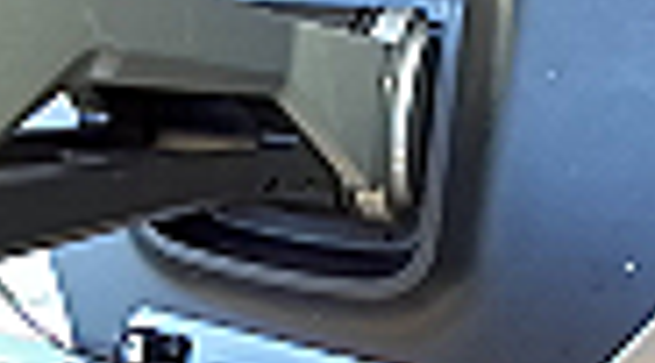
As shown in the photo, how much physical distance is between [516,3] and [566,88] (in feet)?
0.194

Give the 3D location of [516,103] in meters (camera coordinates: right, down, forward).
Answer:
(0.111, -0.047, 0.381)

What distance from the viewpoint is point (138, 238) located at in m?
0.485

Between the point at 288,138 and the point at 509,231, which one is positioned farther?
the point at 509,231

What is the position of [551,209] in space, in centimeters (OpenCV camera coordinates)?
(12.9, 1.6, 37.5)

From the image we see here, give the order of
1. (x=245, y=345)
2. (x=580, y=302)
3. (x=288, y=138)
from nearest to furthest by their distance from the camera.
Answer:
(x=288, y=138) → (x=580, y=302) → (x=245, y=345)

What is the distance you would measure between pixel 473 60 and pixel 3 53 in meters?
0.301

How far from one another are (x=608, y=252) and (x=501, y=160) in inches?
3.05

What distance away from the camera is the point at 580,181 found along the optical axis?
37.1cm

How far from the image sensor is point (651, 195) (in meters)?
0.361

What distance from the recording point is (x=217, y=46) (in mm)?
203

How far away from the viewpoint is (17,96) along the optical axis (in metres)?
0.133

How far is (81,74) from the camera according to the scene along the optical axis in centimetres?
14.8

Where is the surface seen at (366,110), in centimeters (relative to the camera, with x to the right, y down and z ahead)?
(1.8, -3.4, 30.6)

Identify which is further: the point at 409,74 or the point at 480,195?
the point at 480,195

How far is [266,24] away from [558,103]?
212 millimetres

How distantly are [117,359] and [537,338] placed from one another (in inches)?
12.14

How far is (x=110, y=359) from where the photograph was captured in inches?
19.72

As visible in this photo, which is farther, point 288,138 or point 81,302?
point 81,302

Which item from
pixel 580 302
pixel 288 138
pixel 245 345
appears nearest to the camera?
pixel 288 138

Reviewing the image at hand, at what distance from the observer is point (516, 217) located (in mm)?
380

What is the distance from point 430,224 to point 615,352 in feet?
0.407

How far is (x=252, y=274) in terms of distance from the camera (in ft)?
1.376
